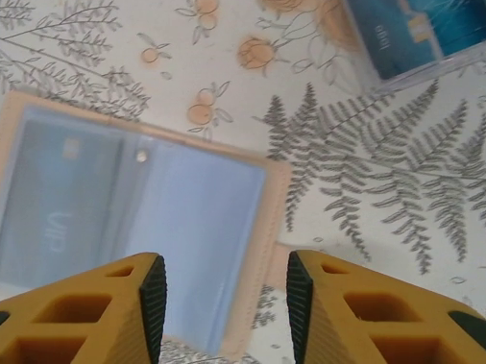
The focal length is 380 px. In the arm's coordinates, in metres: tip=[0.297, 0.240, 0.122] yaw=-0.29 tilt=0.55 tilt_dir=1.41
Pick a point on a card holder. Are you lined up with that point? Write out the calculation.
Card holder: at (84, 190)
Going straight down, the gripper lands at: (242, 215)
Gap right in the image ~ -0.085 m
Gap up in the image ~ 0.013 m
Image right, in the arm's axes = (cos(yaw), sin(yaw)) = (cos(-0.29), sin(-0.29)) = (0.958, -0.286)
Image up, in the arm's axes = (-sin(yaw), cos(yaw)) = (0.286, 0.958)
Move = gap right * image right + gap up * image up = -0.085 * (0.958, -0.286) + 0.013 * (0.286, 0.958) = (-0.078, 0.037) m
Goal = tip + move = (0.297, 0.240) + (-0.078, 0.037) = (0.219, 0.277) m
Length of the move = sqrt((-0.078)**2 + 0.037**2) = 0.086 m
Lined up (within 0.02 m)? 0.086 >= 0.02, so no
